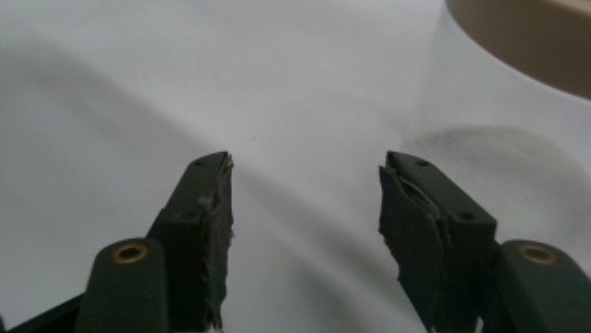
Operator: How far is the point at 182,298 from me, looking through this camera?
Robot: 73mm.
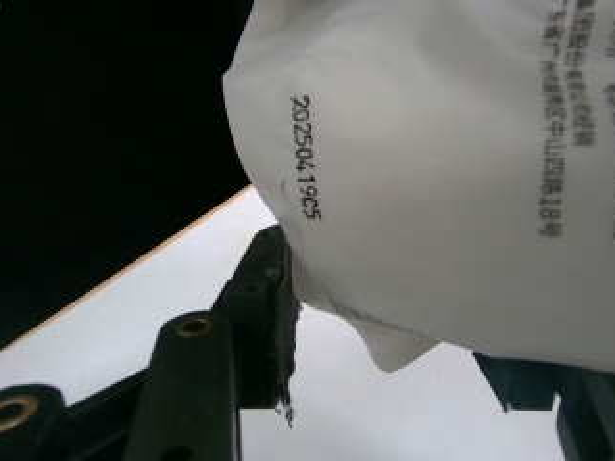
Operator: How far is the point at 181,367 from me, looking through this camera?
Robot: 66mm.
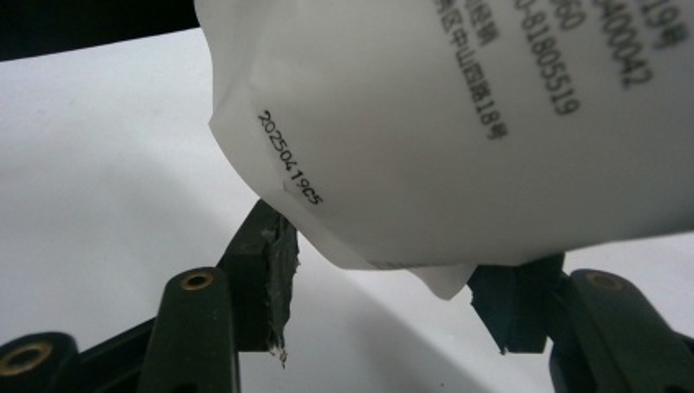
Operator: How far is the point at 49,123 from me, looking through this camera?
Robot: 231mm.
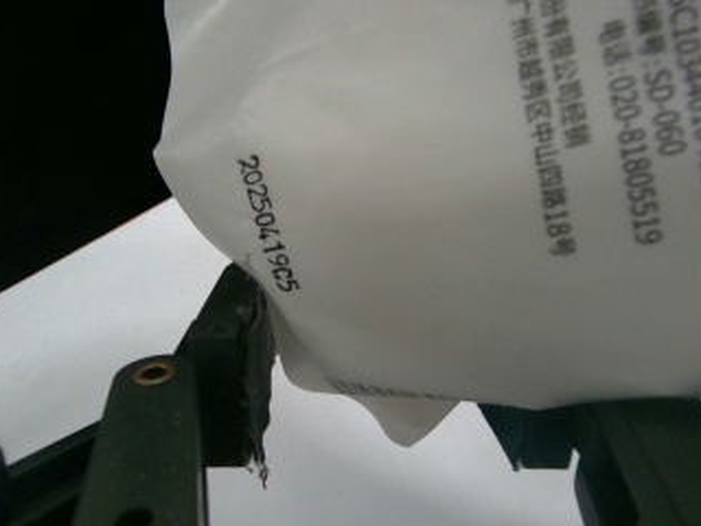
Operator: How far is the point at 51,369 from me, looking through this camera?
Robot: 262mm.
